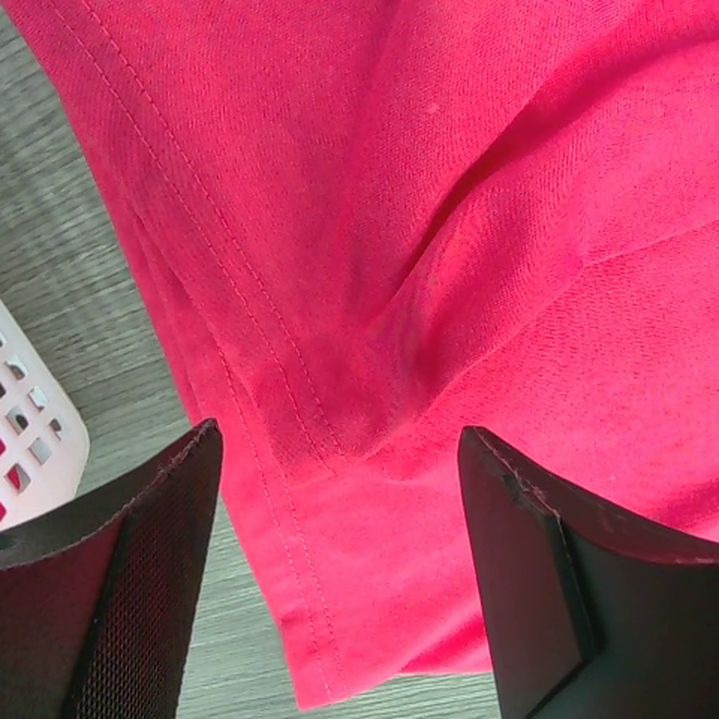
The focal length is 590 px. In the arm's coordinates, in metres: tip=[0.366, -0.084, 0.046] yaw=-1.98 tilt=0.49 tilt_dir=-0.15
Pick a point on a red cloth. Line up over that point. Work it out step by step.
Red cloth: pixel (411, 220)
Going straight down, the gripper lands at: (356, 394)
Error right in the image ≈ 0.014 m
Error up in the image ≈ 0.051 m
Image right, in the arm's axes = (cos(yaw), sin(yaw)) = (cos(-1.98), sin(-1.98)) = (-0.398, -0.917)
Image up, in the arm's axes = (-sin(yaw), cos(yaw)) = (0.917, -0.398)
Move = error right × image right + error up × image up = 0.014 × (-0.398, -0.917) + 0.051 × (0.917, -0.398) = (0.041, -0.033) m
New position = tip + move = (0.366, -0.084) + (0.041, -0.033) = (0.407, -0.117) m
Distance to move = √(0.041² + (-0.033)²) = 0.053 m
Lined up to begin with (within 0.02 m)? 0.053 ≥ 0.02, so no
